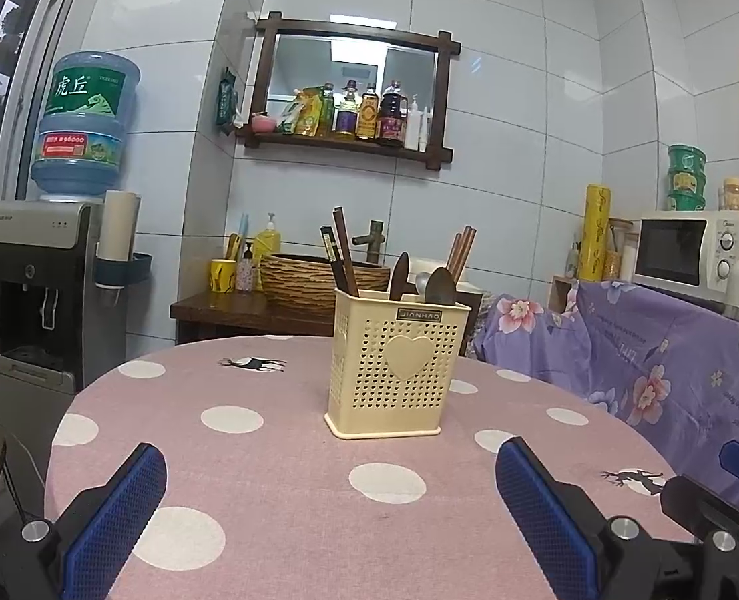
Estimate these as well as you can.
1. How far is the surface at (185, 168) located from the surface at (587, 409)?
Just about 44 inches.
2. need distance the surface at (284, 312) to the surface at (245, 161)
That's roughly 27 inches.
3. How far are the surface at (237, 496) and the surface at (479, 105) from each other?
Roughly 61 inches in a straight line.
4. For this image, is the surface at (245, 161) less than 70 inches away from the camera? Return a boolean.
true
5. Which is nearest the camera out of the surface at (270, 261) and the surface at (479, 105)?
Should be the surface at (270, 261).
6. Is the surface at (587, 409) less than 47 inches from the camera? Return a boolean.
true
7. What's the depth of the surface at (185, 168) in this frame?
Approximately 40 inches.
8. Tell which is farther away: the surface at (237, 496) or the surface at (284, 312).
The surface at (284, 312) is the farther one.
